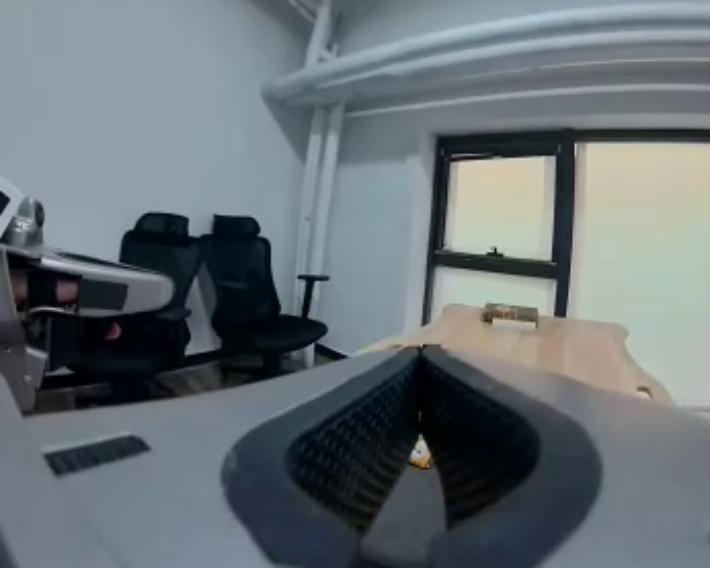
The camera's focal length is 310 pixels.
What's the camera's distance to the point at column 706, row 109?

0.71 meters

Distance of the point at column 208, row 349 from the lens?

2.07 meters

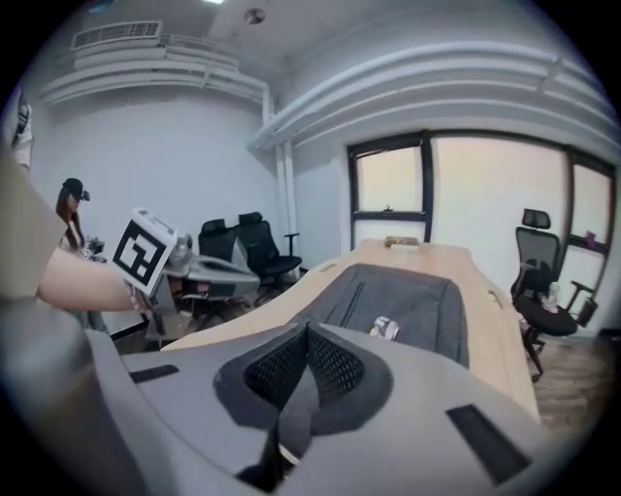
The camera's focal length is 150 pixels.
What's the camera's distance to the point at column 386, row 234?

1.58 meters

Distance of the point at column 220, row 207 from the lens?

1.55 meters

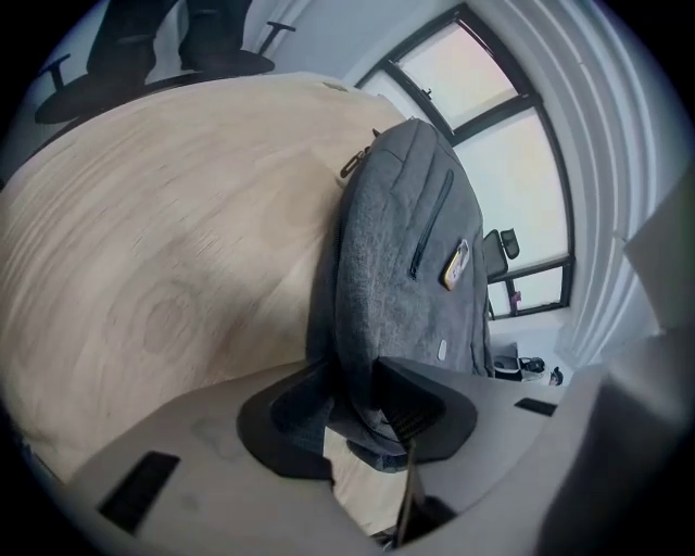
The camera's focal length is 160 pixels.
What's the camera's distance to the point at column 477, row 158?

0.98 meters

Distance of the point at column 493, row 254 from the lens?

1.29 meters

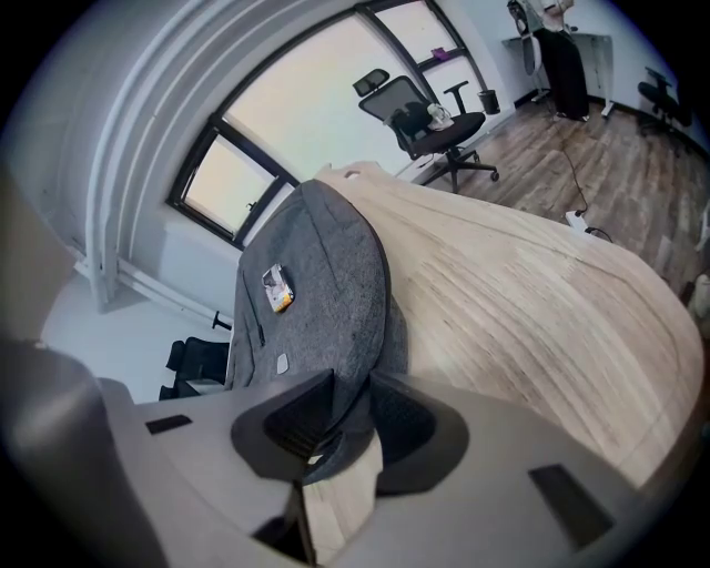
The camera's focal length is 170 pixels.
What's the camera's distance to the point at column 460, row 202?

0.16 meters

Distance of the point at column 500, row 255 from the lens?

0.11 meters

